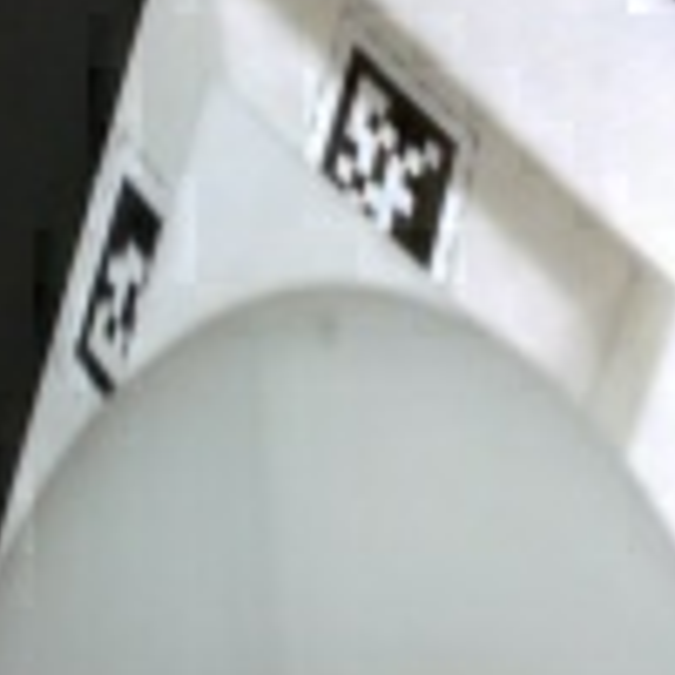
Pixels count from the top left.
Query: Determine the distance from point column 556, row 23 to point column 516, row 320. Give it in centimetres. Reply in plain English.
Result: roughly 3.3 cm
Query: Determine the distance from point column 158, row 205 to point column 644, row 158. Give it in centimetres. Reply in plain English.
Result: roughly 7.6 cm
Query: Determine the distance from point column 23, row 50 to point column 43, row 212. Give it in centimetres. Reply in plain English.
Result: roughly 1.6 cm
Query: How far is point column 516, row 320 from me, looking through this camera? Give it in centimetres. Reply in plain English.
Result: Somewhere near 18.3 cm.
